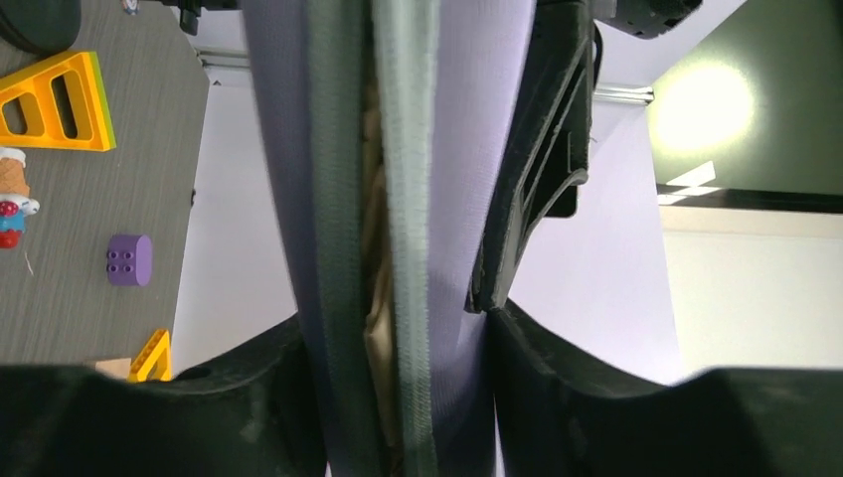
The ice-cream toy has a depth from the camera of 33 centimetres.
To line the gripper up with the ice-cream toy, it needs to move 31 centimetres to the left.
